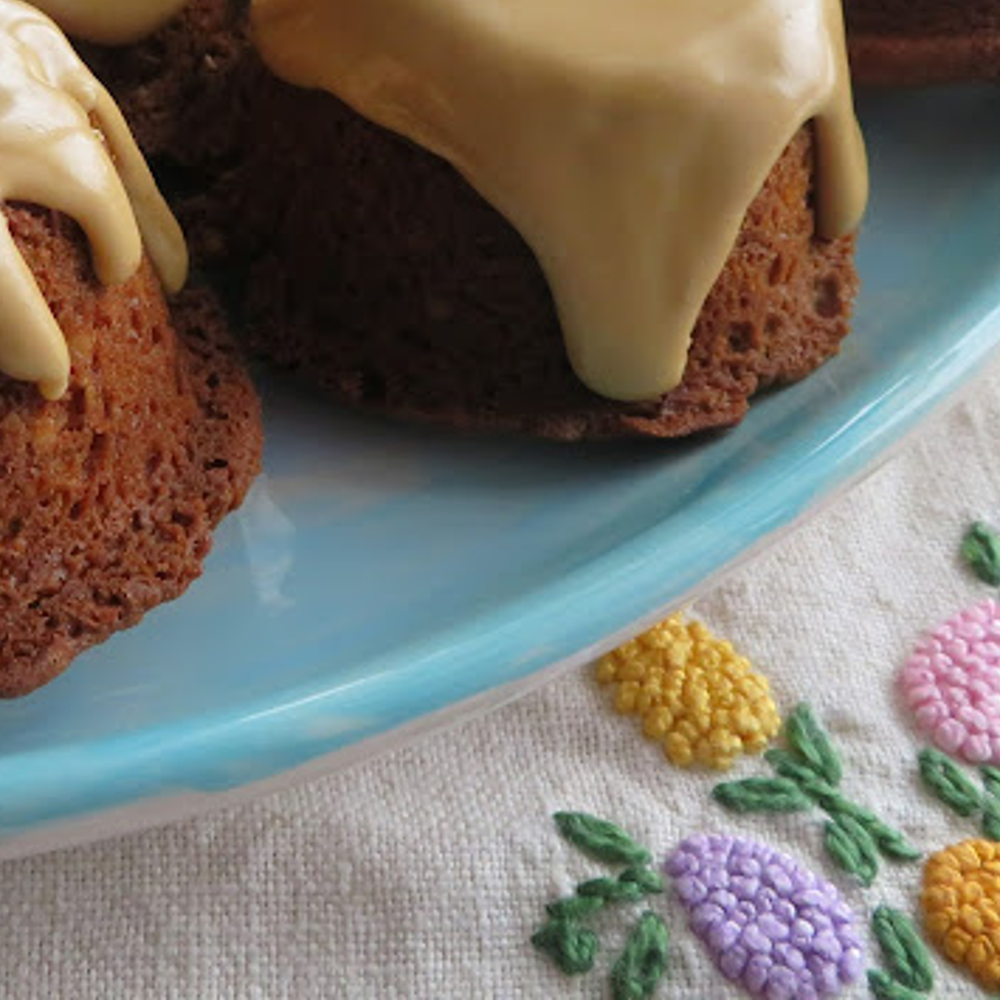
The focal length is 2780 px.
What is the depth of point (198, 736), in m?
0.259
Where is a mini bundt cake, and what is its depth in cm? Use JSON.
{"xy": [553, 133], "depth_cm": 28.7}
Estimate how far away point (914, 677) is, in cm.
32.0
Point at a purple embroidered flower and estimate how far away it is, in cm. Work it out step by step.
Position in the image: (764, 916)
Endpoints: (677, 849), (852, 981)
Span in pixels = sqrt((852 - 677)^2 + (981 - 849)^2) = 219 px
True span: about 2.3 cm
Distance from the camera = focal length * true span / span in pixels = 2780 * 2.3 / 219 = 29.2 cm
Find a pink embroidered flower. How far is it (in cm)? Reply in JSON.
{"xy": [984, 683], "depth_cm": 31.9}
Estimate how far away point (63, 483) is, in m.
0.273
